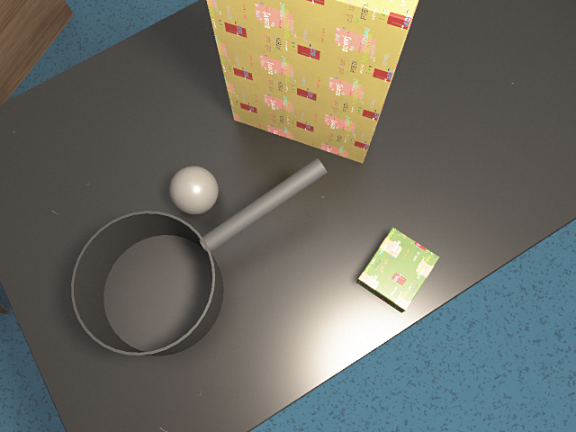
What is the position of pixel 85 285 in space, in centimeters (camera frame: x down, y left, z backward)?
(8.6, 25.0, -61.1)

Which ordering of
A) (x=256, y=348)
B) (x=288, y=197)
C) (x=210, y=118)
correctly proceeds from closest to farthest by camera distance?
(x=288, y=197) < (x=256, y=348) < (x=210, y=118)

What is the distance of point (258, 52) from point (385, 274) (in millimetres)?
314

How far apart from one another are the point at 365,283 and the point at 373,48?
29.5 centimetres

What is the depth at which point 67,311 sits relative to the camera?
2.183 feet

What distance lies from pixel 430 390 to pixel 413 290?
779mm

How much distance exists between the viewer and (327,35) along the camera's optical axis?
19.28 inches

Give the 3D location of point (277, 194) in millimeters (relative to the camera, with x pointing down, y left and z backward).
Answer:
(-25, 12, -592)

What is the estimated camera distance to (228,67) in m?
0.614

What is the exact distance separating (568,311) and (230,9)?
1.261 meters

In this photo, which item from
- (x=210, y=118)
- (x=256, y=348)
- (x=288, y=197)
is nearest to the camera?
(x=288, y=197)

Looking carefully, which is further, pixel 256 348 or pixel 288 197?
pixel 256 348

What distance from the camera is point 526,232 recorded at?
69.3 centimetres

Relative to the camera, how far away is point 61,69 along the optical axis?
5.263ft

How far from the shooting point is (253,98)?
66.3 centimetres

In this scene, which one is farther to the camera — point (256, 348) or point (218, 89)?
point (218, 89)

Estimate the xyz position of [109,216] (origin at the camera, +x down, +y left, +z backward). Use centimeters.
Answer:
(0.1, 25.4, -70.5)

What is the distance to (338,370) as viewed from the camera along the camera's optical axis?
64.1 centimetres

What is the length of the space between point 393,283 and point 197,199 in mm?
274

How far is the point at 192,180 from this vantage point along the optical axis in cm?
64.9

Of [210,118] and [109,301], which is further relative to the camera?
[210,118]

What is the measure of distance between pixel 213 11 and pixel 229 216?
282 millimetres

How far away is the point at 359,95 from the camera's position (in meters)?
0.567
